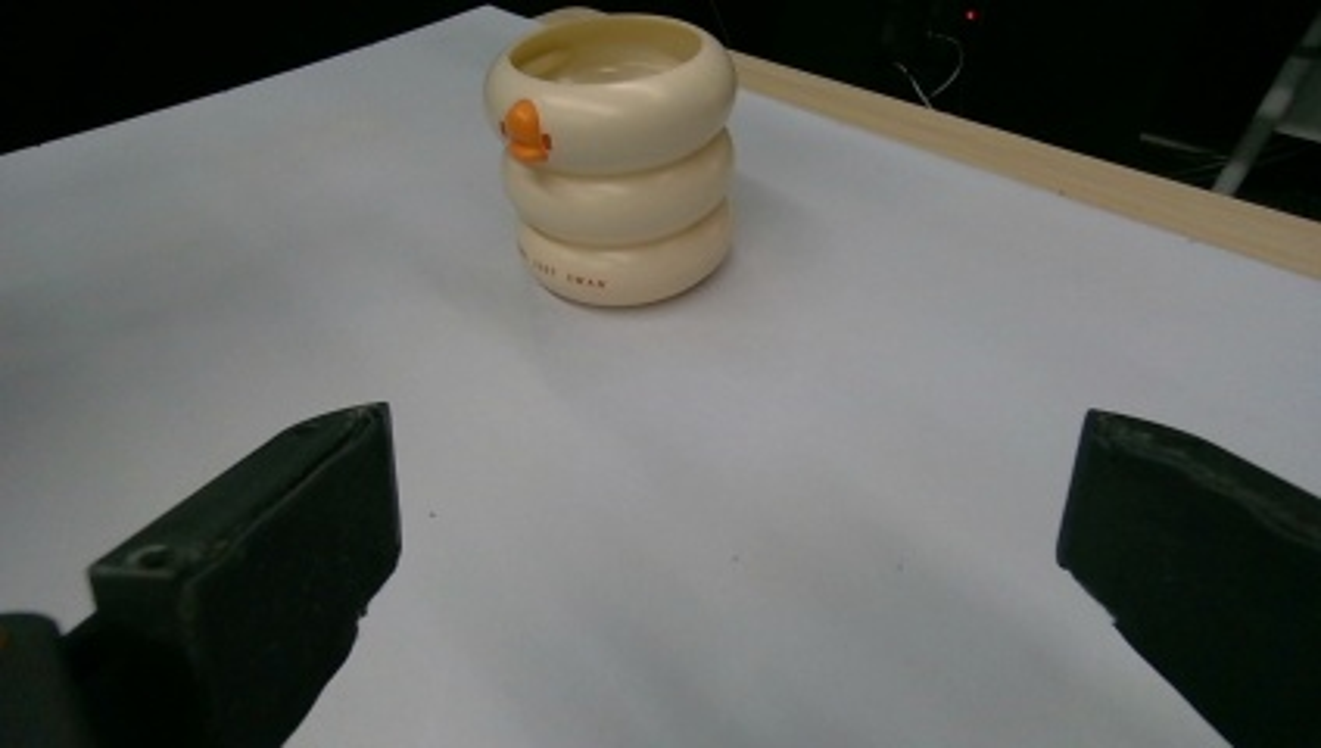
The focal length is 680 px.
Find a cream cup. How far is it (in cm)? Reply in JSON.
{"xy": [612, 88], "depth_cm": 24.3}
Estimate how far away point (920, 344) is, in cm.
28.1
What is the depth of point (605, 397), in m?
0.270
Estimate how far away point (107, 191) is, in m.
0.419
